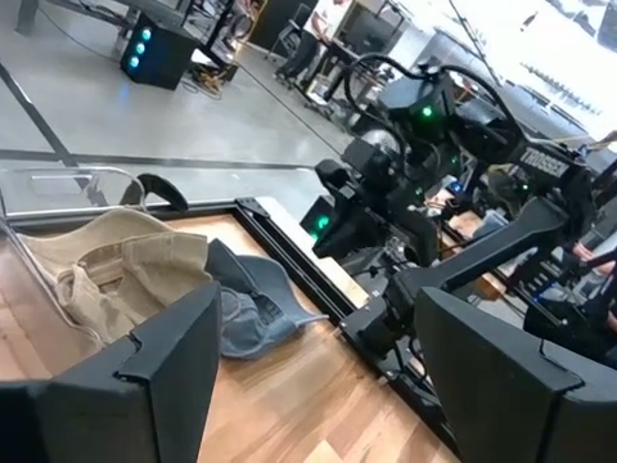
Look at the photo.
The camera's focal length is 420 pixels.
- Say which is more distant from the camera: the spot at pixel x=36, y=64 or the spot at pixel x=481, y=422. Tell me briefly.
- The spot at pixel x=36, y=64 is the more distant one.
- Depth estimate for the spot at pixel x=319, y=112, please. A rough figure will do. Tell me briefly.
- The spot at pixel x=319, y=112 sits about 569 cm away.
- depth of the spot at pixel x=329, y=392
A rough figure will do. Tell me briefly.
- About 61 cm.
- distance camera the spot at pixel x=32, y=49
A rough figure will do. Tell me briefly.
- It's 282 cm away.
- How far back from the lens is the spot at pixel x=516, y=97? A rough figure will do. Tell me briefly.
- I'd estimate 463 cm.
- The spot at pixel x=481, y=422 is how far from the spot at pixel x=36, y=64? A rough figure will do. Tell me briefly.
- My estimate is 338 cm.
